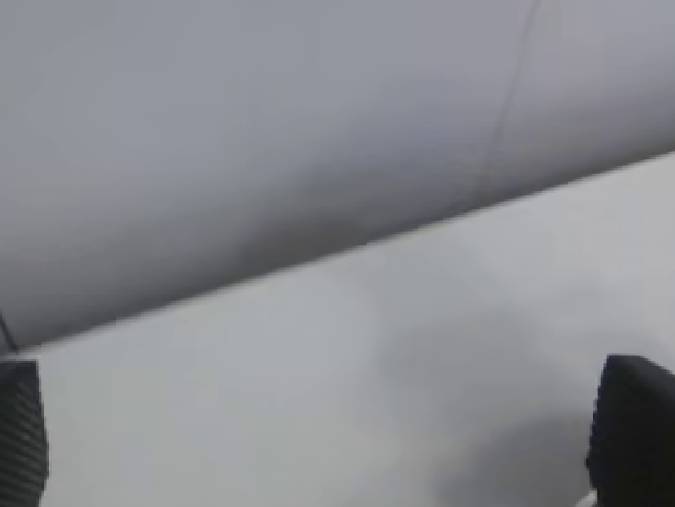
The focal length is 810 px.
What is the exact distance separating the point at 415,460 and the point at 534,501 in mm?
67

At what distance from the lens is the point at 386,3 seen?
52.8cm

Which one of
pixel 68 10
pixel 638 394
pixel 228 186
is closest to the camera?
pixel 638 394

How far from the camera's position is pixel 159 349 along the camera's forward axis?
20.26 inches

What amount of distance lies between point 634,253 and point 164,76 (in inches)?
13.53

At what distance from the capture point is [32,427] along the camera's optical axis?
0.389 ft

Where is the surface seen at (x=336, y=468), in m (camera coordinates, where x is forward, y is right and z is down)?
(0.465, -0.001, 0.122)

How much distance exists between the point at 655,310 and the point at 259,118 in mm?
293

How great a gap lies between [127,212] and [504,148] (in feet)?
1.05

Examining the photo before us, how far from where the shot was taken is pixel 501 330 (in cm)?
53.1

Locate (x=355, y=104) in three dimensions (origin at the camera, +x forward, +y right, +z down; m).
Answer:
(0.579, 0.013, -0.107)

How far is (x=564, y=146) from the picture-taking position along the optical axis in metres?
0.72

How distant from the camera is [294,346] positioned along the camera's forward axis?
0.52m

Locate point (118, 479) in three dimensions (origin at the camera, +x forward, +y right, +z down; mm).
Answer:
(457, -122, 126)

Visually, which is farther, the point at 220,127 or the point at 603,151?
the point at 603,151

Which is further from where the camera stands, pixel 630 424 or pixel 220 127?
pixel 220 127

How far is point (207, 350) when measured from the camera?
0.52m

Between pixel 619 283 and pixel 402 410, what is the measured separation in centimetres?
18.3

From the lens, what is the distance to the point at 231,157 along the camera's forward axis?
563mm

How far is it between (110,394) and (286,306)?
12.4 centimetres

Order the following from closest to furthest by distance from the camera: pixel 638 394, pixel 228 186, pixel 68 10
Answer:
pixel 638 394 → pixel 68 10 → pixel 228 186

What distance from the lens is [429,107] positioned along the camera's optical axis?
2.017ft
